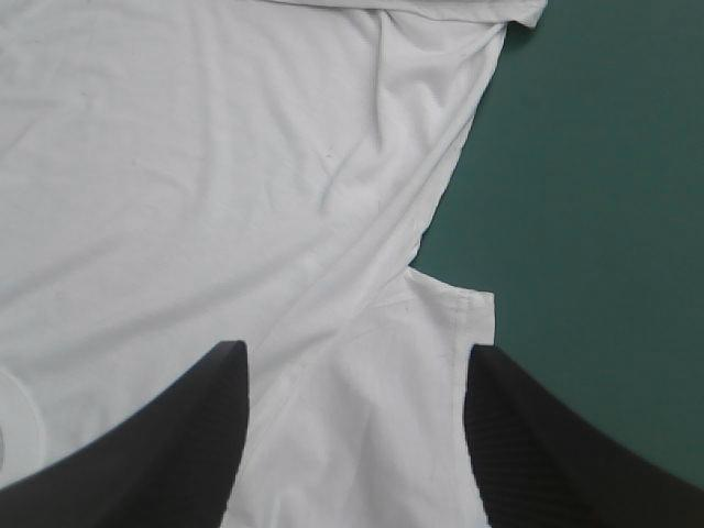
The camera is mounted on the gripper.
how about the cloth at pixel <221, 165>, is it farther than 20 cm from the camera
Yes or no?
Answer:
yes
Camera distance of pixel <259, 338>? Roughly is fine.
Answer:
35 cm
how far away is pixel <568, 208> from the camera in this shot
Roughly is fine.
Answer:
37 cm
